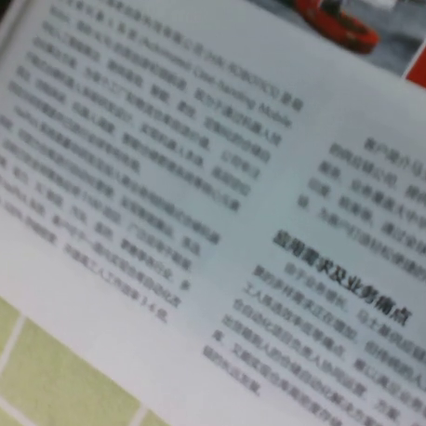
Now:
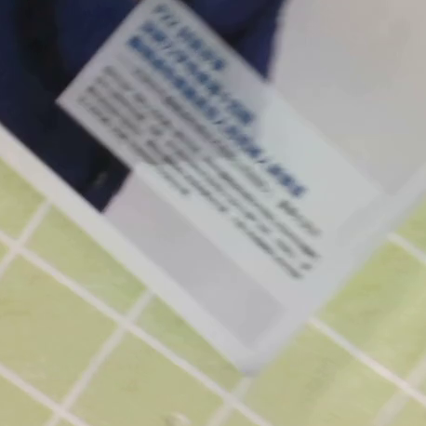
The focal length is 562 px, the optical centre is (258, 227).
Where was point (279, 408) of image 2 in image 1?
out of view
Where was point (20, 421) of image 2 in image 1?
out of view
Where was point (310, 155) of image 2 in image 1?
out of view
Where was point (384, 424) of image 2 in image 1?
out of view
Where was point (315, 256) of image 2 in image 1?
out of view
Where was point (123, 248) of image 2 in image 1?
out of view
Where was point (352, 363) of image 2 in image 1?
out of view
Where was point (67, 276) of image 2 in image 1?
out of view
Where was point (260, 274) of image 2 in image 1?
out of view
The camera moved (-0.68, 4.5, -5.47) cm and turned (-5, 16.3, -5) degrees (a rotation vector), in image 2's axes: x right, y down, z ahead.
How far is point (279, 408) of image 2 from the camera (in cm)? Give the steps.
Match in image 1: out of view, so can't triangulate
Depth by eye ≈ 20.7 cm
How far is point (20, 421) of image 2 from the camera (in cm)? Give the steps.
Match in image 1: out of view, so can't triangulate
Depth by eye ≈ 21.1 cm
